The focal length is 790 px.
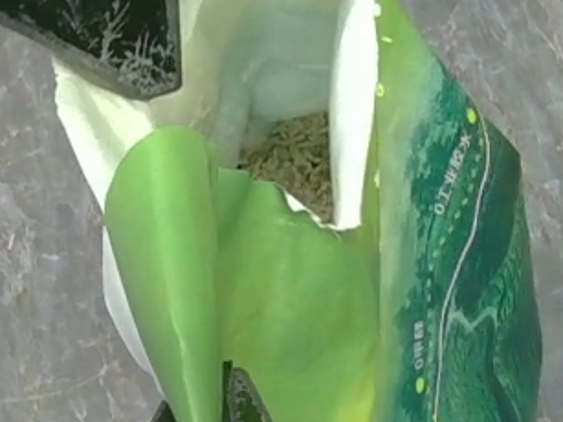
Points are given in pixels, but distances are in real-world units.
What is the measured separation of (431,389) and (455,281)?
0.04m

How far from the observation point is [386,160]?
221mm

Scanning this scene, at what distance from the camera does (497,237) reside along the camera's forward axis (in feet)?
0.90

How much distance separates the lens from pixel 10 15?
6.58 inches

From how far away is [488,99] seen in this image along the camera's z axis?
378mm

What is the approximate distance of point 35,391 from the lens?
0.45 m

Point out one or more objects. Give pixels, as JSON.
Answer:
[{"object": "green film", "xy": [230, 285]}]

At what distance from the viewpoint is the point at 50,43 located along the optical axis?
0.18 meters

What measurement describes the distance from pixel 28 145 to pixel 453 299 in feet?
1.00

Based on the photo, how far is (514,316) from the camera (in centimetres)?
29.6

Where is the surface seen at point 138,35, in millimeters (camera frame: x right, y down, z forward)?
(-34, -41, 190)

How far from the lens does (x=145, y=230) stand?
114 millimetres

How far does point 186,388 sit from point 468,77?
1.004 feet

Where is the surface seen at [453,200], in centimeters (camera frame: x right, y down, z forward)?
(5.2, -0.2, 24.7)
